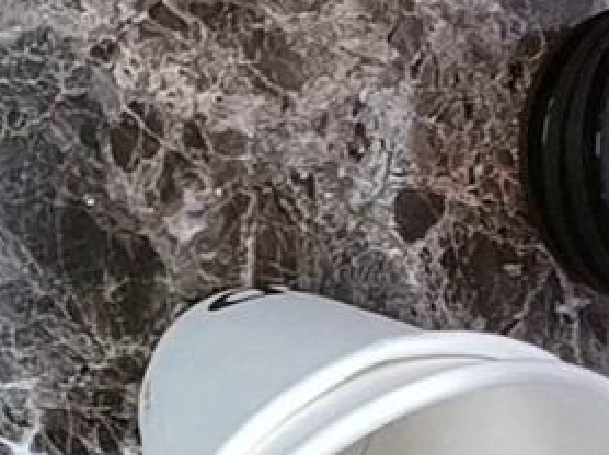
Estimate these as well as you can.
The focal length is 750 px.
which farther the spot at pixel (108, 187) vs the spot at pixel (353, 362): the spot at pixel (108, 187)
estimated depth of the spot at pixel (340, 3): 21.2 centimetres
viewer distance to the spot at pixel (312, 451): 8.5 centimetres
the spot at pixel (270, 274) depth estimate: 21.4 centimetres
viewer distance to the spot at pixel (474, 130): 22.4 centimetres
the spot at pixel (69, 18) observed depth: 19.7 centimetres
